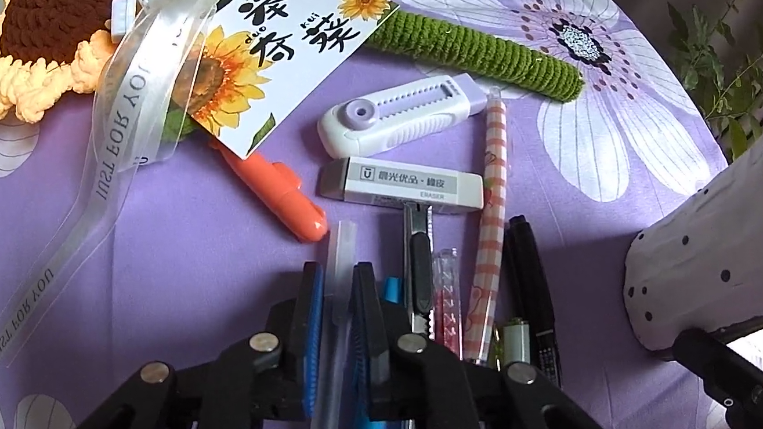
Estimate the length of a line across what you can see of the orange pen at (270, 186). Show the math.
Actual size ≈ 1.7 cm
Opposite edges: (259, 197), (290, 168)
Size in pixels = √((290 − 259)² + (197 − 168)²) = 42 px
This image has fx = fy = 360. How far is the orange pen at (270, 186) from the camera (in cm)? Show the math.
Distance from the camera = focal length × actual size ÷ size in pixels = 360 × 1.7 ÷ 42 = 14.6 cm
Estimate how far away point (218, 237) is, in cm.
13.6
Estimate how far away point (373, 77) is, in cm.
17.5
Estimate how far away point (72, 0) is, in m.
0.14
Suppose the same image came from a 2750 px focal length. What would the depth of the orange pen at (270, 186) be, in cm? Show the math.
Distance from the camera = focal length × actual size ÷ size in pixels = 2750 × 1.7 ÷ 42 = 111.3 cm
